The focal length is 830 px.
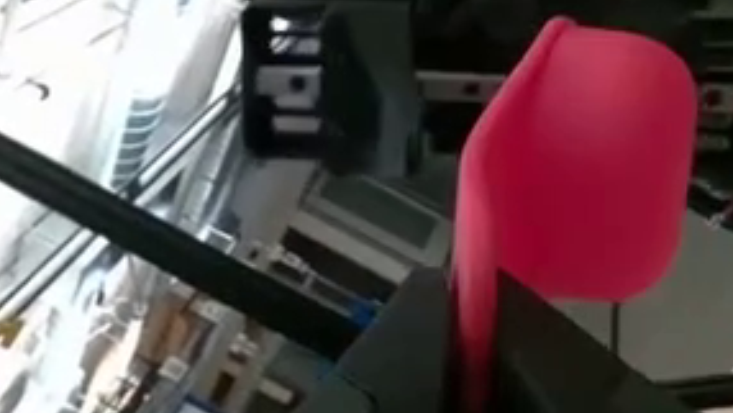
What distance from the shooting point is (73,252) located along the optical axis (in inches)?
143.03

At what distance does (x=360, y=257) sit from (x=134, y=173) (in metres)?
1.382

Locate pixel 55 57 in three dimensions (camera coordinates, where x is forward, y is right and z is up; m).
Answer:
(4.066, -1.545, 0.739)

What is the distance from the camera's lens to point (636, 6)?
273 mm

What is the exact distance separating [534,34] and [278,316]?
519 mm

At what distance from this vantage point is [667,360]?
300.3cm

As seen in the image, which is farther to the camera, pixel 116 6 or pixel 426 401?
pixel 116 6

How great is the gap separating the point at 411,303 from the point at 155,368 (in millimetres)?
3761

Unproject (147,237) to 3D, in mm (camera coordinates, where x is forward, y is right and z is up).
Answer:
(751, -198, -27)

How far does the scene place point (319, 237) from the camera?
16.183 ft

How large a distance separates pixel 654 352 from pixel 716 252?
17.27 inches

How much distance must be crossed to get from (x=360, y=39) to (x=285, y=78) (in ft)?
0.107

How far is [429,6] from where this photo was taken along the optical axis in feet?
0.951

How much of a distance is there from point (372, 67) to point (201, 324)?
3.720 meters

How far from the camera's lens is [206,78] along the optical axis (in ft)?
16.643

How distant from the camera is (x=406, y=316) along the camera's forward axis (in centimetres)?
8.9

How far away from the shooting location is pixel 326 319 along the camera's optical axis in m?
0.755

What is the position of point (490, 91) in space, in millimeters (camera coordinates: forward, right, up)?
(280, 42, 39)

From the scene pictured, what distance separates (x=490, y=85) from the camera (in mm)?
280

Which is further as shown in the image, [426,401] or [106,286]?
[106,286]
